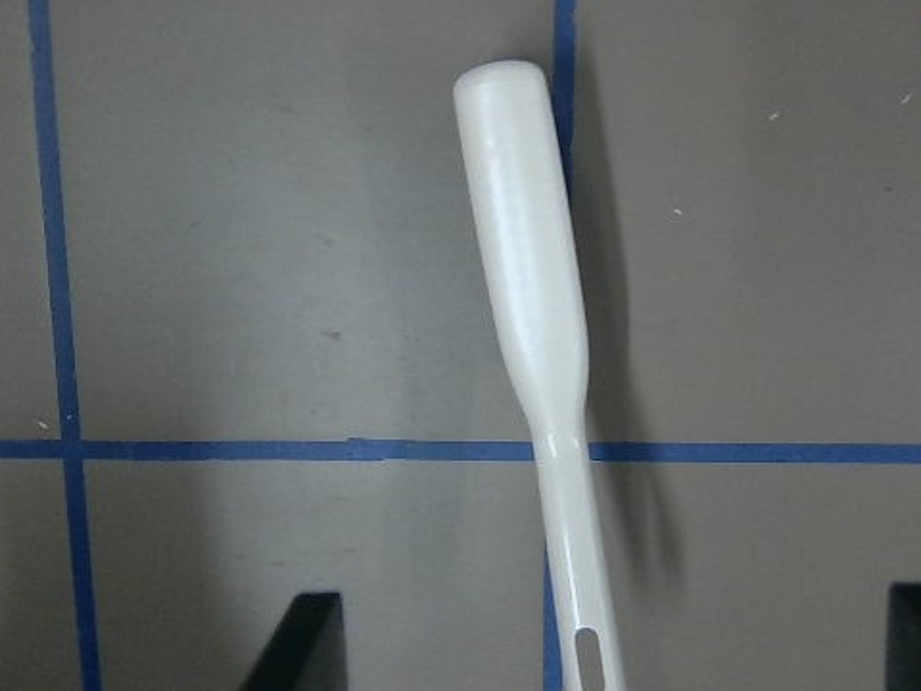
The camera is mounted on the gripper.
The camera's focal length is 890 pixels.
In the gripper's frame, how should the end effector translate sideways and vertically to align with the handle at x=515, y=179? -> Left 2.6 cm, then up 8.1 cm
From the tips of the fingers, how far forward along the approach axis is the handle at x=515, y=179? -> Around 20.6 cm
